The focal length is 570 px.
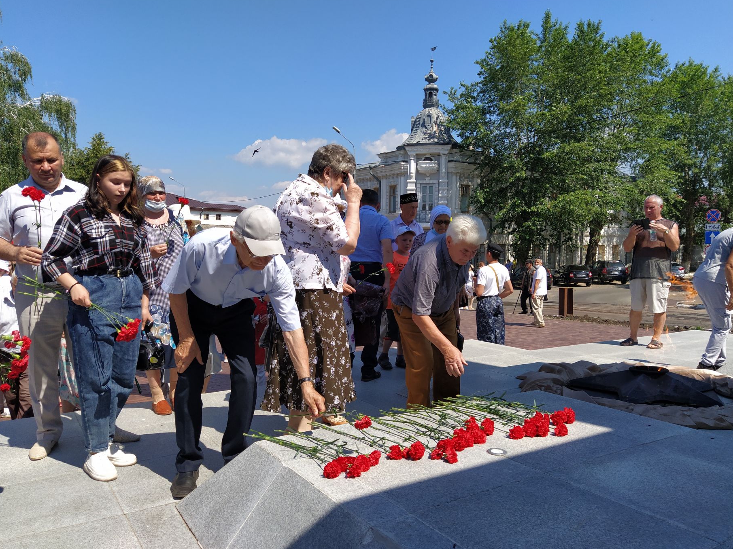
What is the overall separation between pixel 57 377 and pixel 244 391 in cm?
144

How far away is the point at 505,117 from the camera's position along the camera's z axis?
35.2 meters

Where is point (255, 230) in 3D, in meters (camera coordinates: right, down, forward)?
(-0.52, -0.21, 2.68)

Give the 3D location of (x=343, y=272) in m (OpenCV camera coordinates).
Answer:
(-0.16, -0.01, 3.89)

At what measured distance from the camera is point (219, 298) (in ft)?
10.3

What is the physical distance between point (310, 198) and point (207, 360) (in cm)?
116

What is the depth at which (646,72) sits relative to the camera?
38.7 m

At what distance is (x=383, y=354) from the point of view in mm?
6508

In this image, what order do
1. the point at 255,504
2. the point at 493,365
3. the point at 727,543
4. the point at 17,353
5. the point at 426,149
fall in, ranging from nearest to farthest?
the point at 727,543
the point at 255,504
the point at 17,353
the point at 493,365
the point at 426,149

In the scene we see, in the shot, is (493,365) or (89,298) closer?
(89,298)

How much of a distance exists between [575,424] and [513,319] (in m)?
12.7

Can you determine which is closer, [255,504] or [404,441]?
[255,504]

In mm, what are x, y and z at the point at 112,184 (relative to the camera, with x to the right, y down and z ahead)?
(-1483, -528, 3356)

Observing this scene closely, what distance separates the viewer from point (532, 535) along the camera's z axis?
2.19 m

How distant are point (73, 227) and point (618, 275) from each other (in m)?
35.7

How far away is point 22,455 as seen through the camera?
3767 millimetres

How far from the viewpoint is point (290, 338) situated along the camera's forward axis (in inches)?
122

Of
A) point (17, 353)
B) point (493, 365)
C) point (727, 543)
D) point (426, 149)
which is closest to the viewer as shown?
point (727, 543)

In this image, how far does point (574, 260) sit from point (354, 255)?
44.5 metres

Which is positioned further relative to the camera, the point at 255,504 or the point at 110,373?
the point at 110,373

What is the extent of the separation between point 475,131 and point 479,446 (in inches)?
1376

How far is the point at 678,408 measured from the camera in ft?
14.2

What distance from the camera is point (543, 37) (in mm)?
36337
